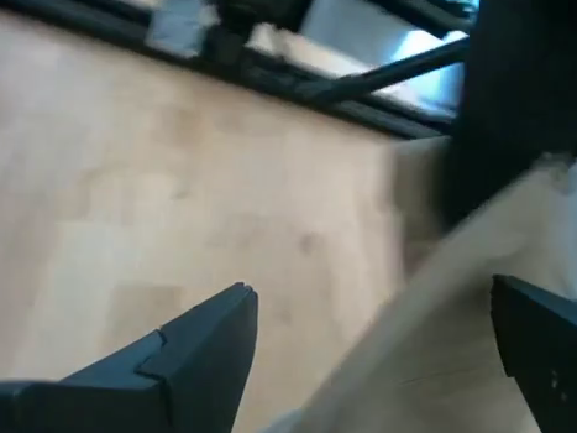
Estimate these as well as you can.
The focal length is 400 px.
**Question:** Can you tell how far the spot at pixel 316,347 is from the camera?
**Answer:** roughly 0.349 m

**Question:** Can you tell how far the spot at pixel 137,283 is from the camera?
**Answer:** roughly 0.326 m

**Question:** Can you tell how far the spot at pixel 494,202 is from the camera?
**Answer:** roughly 0.103 m

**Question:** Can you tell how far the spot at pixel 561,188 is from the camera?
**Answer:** roughly 0.097 m

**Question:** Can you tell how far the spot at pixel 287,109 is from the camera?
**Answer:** roughly 0.533 m

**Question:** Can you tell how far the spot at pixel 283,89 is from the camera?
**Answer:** roughly 0.528 m

